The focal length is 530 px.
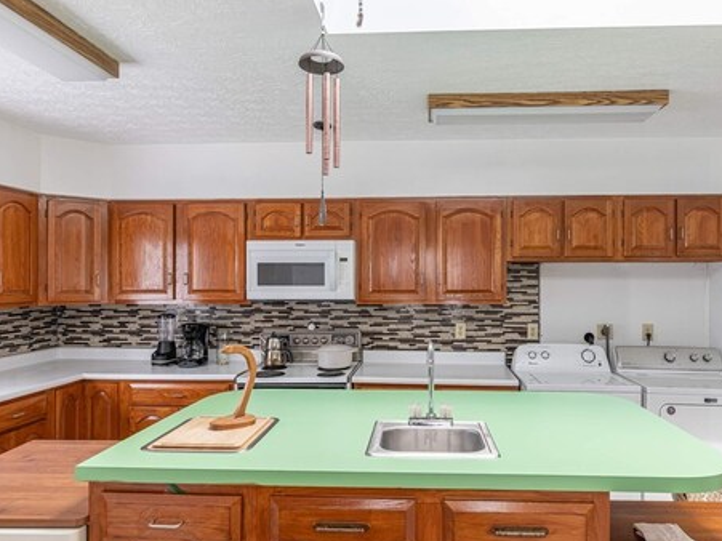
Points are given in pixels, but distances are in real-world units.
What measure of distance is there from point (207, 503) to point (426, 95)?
202 cm

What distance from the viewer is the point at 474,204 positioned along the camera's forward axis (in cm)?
340

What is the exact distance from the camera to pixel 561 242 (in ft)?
10.9

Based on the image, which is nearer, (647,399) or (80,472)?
(80,472)

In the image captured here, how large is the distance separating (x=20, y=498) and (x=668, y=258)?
344 centimetres

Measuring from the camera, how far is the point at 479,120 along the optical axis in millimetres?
2752

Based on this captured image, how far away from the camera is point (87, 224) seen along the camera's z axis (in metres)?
3.64

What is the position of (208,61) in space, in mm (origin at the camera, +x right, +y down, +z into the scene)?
(-630, -873, 2259)

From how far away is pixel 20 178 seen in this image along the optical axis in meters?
3.37

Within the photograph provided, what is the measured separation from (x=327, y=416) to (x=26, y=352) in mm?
2846

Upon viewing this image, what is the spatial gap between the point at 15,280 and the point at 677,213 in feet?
13.4

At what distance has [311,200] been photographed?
3538 mm

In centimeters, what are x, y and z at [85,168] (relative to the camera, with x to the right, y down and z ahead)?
(-183, -68, 366)

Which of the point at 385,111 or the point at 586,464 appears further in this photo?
the point at 385,111

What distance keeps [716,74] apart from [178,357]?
11.6 feet

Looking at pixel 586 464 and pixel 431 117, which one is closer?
pixel 586 464

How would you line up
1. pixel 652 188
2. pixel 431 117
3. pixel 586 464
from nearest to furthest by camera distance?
pixel 586 464 < pixel 431 117 < pixel 652 188

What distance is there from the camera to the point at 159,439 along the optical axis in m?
1.65

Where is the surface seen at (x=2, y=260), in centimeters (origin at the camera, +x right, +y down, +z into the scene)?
(-207, -6, 320)

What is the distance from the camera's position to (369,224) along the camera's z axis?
3.48m

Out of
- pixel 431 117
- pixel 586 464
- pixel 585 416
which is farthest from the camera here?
pixel 431 117

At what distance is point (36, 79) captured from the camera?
2540 mm

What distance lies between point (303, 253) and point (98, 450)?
174 cm
